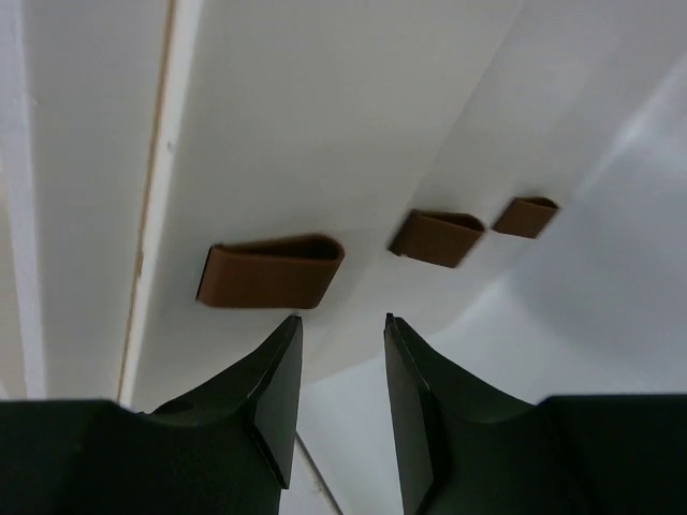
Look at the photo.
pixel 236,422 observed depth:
0.06 m.
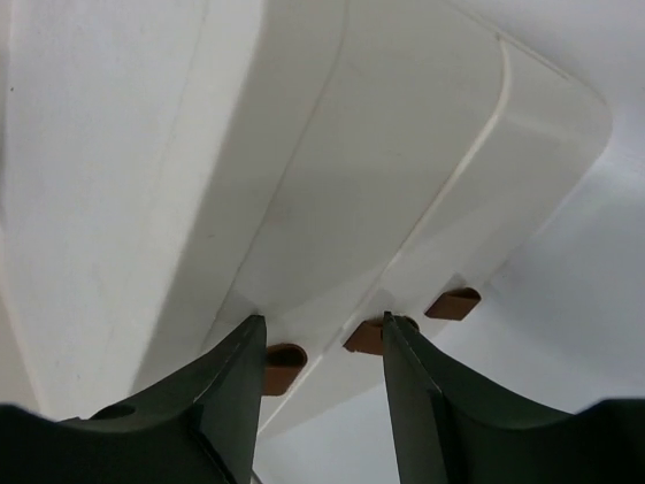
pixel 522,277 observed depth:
0.29 m.
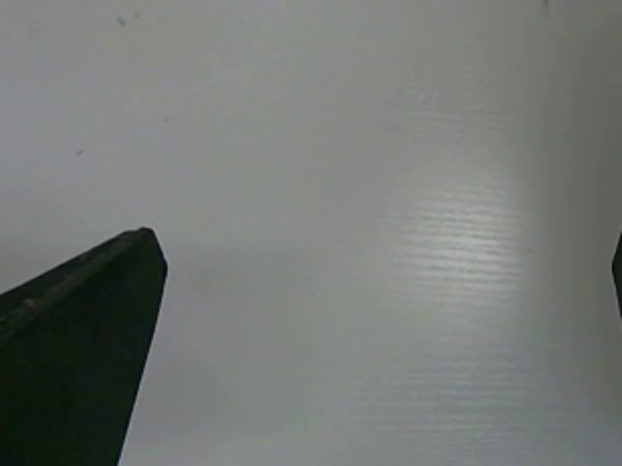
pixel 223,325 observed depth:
0.38 m.
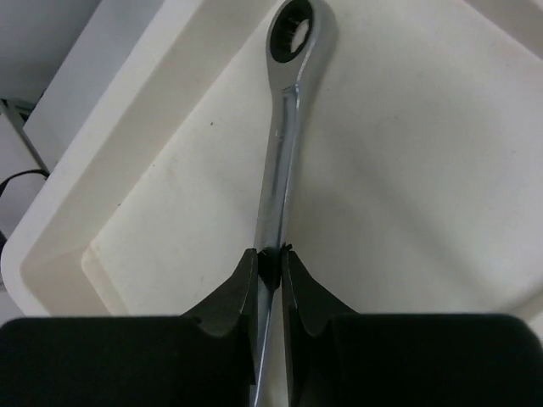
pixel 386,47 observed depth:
0.14 m.
